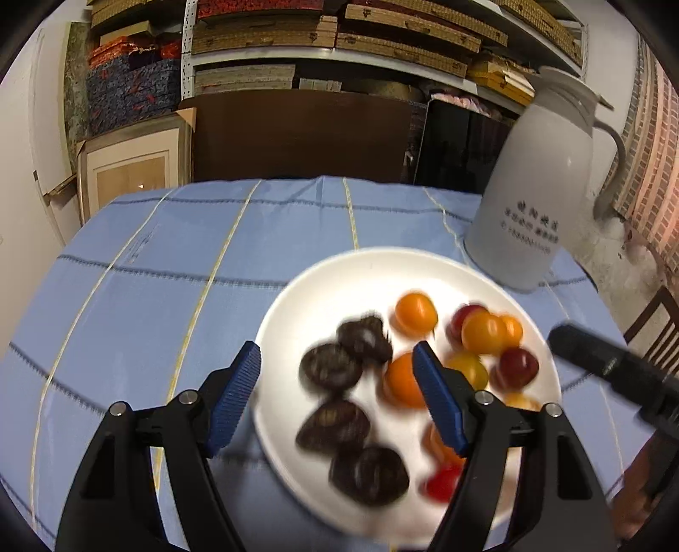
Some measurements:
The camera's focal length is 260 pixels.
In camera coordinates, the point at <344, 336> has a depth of 174 mm.
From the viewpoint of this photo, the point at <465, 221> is 400 mm away.
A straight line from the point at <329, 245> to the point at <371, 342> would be 169 mm long.
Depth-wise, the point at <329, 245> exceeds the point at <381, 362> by 144 mm.
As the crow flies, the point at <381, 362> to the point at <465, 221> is 337 mm.
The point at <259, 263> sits 275 mm from the camera.
